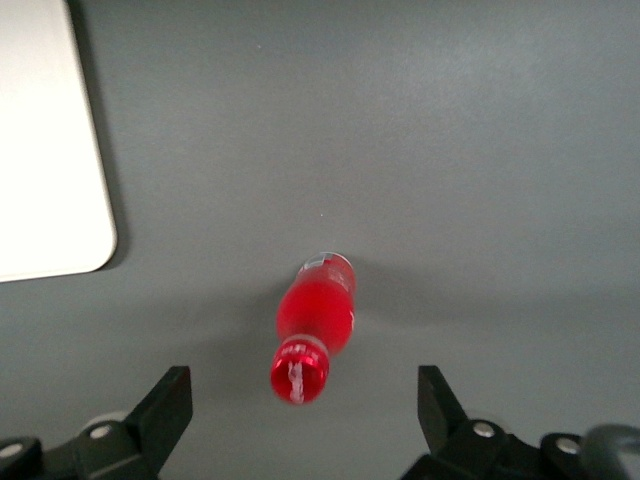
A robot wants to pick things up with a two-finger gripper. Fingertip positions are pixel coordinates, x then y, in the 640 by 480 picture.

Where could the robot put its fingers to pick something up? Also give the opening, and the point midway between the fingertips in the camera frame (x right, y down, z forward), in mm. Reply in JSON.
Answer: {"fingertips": [[258, 339], [350, 358]], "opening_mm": 49, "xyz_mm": [-11, 57, 204]}

